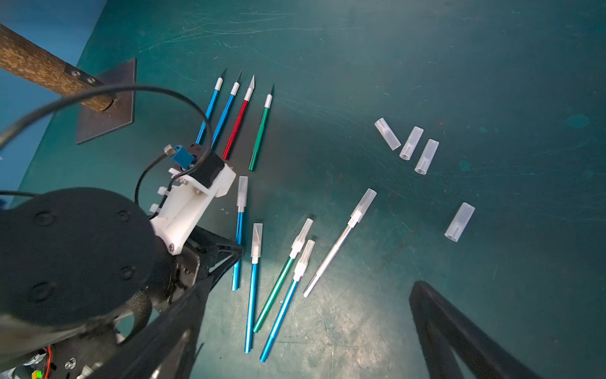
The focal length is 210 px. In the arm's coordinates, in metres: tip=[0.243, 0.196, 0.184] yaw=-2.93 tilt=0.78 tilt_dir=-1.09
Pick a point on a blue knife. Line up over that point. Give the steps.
Blue knife: pixel (239, 230)
Where the gripper would land: (340, 265)
Gap right in the picture ≈ -0.137 m
Gap up in the picture ≈ 0.038 m
Picture right, in the arm's axes = (cos(yaw), sin(yaw)) = (cos(-2.93), sin(-2.93)) = (-0.978, -0.210)
Picture up, in the arm's axes = (-sin(yaw), cos(yaw)) = (0.210, -0.978)
Move = gap right × picture right + gap up × picture up = -0.137 × (-0.978, -0.210) + 0.038 × (0.210, -0.978) = (0.142, -0.008) m
Target = tip + move = (0.243, 0.196) + (0.142, -0.008) = (0.385, 0.188) m
Length of the move = √(0.142² + (-0.008)²) = 0.142 m
Lined up before moving (within 0.02 m)? 0.142 ≥ 0.02, so no
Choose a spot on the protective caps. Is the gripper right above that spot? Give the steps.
Protective caps: pixel (412, 143)
Where the gripper would land: (340, 265)
Gap right in the picture ≈ 0.094 m
Gap up in the picture ≈ 0.135 m
Picture right, in the arm's axes = (cos(yaw), sin(yaw)) = (cos(-2.93), sin(-2.93)) = (-0.978, -0.210)
Picture up, in the arm's axes = (-sin(yaw), cos(yaw)) = (0.210, -0.978)
Move = gap right × picture right + gap up × picture up = 0.094 × (-0.978, -0.210) + 0.135 × (0.210, -0.978) = (-0.064, -0.152) m
Target = tip + move = (0.243, 0.196) + (-0.064, -0.152) = (0.179, 0.044) m
Length of the move = √((-0.064)² + (-0.152)²) = 0.165 m
Lined up (within 0.02 m)? 0.165 ≥ 0.02, so no
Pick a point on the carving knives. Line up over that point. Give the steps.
Carving knives: pixel (260, 130)
Where the gripper would land: (340, 265)
Gap right in the picture ≈ -0.110 m
Gap up in the picture ≈ 0.172 m
Picture right, in the arm's axes = (cos(yaw), sin(yaw)) = (cos(-2.93), sin(-2.93)) = (-0.978, -0.210)
Picture up, in the arm's axes = (-sin(yaw), cos(yaw)) = (0.210, -0.978)
Move = gap right × picture right + gap up × picture up = -0.110 × (-0.978, -0.210) + 0.172 × (0.210, -0.978) = (0.144, -0.145) m
Target = tip + move = (0.243, 0.196) + (0.144, -0.145) = (0.387, 0.051) m
Length of the move = √(0.144² + (-0.145)²) = 0.204 m
Lined up before moving (within 0.02 m)? 0.204 ≥ 0.02, so no
